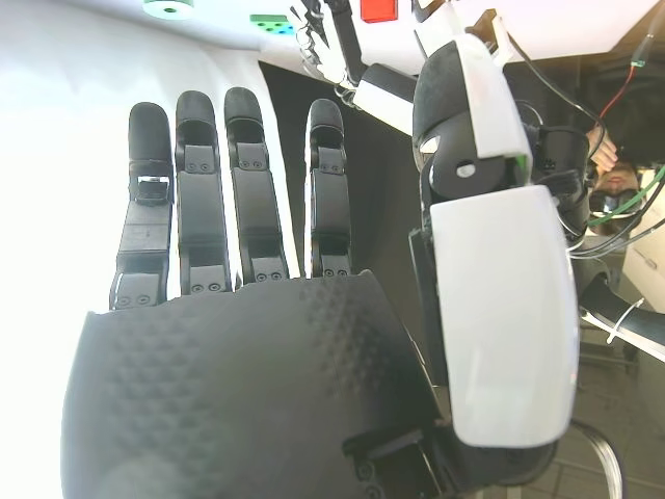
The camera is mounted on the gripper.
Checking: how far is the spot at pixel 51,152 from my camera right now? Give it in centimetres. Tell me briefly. The spot at pixel 51,152 sits 35.4 cm from the camera.
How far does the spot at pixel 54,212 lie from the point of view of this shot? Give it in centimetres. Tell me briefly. The distance from the camera to the spot at pixel 54,212 is 35.9 cm.
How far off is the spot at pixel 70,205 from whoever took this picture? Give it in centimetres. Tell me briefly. The distance between the lens and the spot at pixel 70,205 is 36.9 cm.
